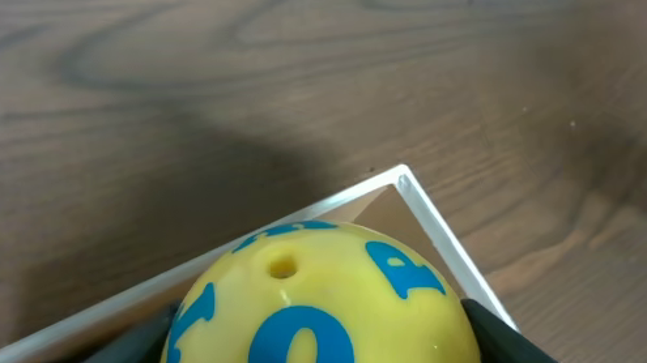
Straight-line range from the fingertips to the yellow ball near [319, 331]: 0.029 meters.
